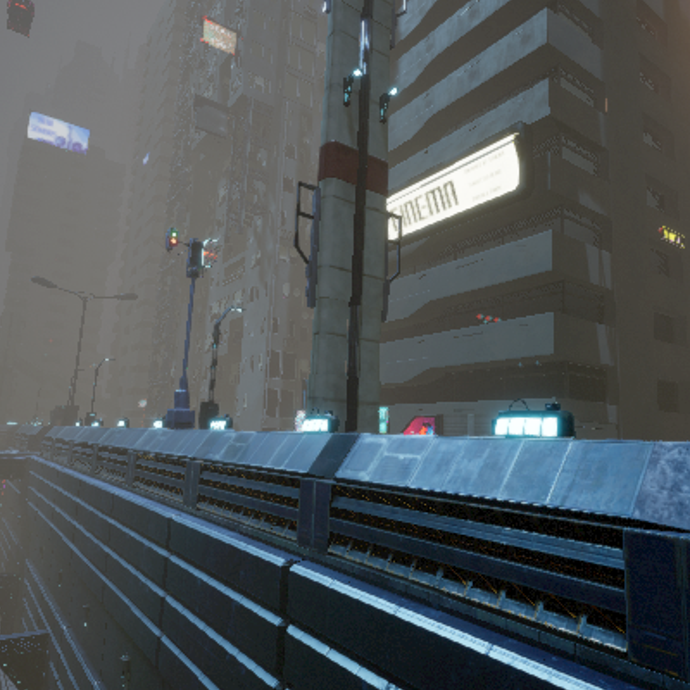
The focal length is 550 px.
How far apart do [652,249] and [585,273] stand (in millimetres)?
7070

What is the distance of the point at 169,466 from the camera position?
16.1 metres

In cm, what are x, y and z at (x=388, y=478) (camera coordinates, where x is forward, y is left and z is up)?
(826, -66, -199)

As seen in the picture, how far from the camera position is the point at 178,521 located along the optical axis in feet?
44.6

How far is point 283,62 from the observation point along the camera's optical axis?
156 feet

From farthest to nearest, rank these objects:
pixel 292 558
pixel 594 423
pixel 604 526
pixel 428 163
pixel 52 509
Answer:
1. pixel 52 509
2. pixel 428 163
3. pixel 594 423
4. pixel 292 558
5. pixel 604 526

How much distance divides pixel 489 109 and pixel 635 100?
6.52 metres

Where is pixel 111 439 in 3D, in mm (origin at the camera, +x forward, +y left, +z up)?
(23269, 9767, -3917)

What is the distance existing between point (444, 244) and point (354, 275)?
1150 centimetres

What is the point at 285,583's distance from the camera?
9.29 metres

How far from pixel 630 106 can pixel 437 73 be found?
9.07 meters

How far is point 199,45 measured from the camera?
57.3 metres

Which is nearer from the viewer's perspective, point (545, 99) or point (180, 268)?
point (545, 99)

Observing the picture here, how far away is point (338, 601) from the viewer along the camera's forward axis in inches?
312

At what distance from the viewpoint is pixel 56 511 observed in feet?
90.8

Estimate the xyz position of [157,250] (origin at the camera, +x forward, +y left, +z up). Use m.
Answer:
(76.81, 25.88, 13.07)

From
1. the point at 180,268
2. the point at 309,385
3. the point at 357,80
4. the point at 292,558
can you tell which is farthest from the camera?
the point at 180,268

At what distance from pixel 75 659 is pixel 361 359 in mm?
16020

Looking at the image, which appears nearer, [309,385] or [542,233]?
[309,385]

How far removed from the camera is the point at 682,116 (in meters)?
27.2

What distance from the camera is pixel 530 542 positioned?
602 centimetres

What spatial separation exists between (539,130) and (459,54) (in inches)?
293

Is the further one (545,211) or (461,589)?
(545,211)
